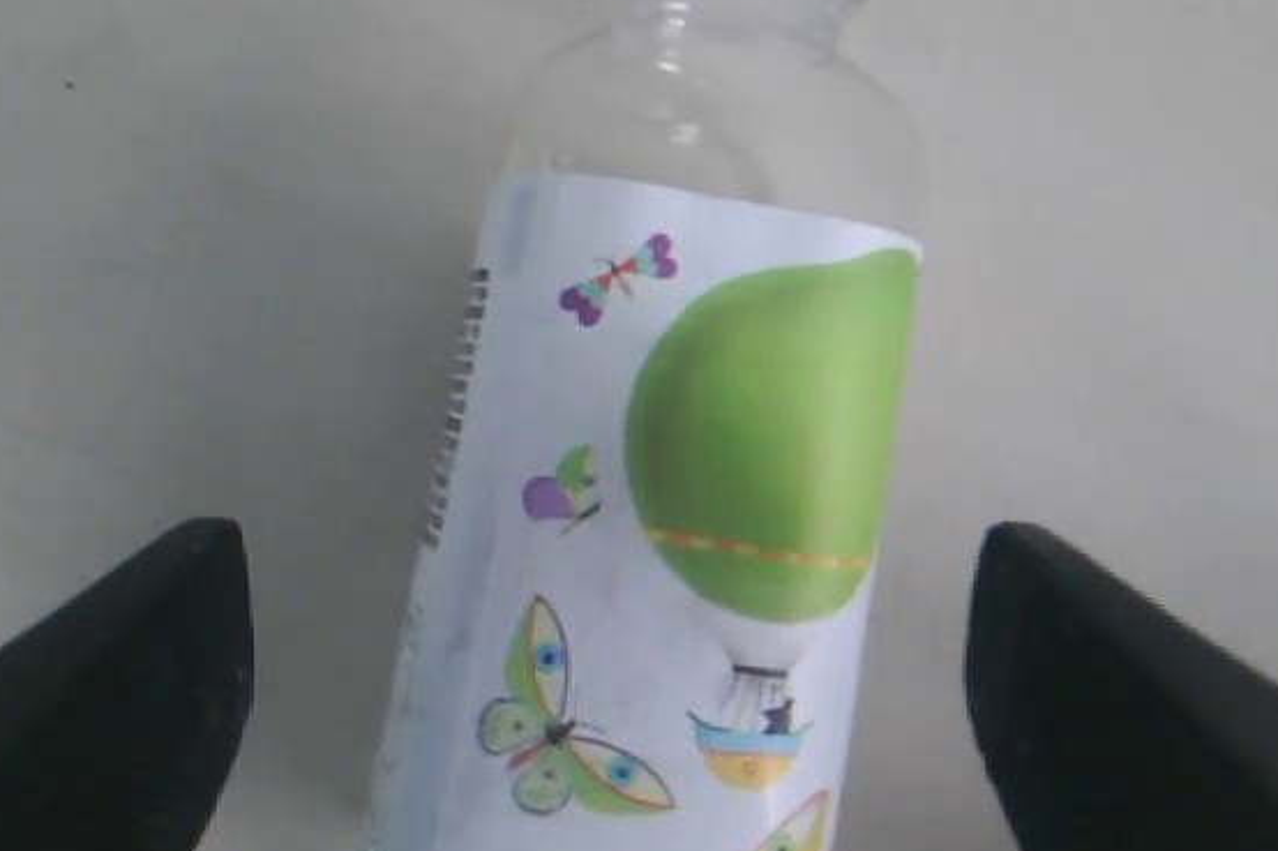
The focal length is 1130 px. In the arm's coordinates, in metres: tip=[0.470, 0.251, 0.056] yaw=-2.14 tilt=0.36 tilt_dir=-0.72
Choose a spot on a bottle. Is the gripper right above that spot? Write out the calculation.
Bottle: at (624, 695)
Where the gripper would land: (611, 573)
Gap right in the image ≈ 0.002 m
Gap up in the image ≈ -0.014 m
Image right, in the arm's axes = (cos(yaw), sin(yaw)) = (cos(-2.14), sin(-2.14)) = (-0.539, -0.842)
Image up, in the arm's axes = (-sin(yaw), cos(yaw)) = (0.842, -0.539)
Move = gap right · image right + gap up · image up = 0.002 · (-0.539, -0.842) + (-0.014) · (0.842, -0.539) = (-0.013, 0.006) m
Goal = tip + move = (0.470, 0.251) + (-0.013, 0.006) = (0.457, 0.257) m
Distance to move = √((-0.013)² + 0.006²) = 0.014 m
Lined up (within 0.02 m)? 0.014 < 0.02, so yes
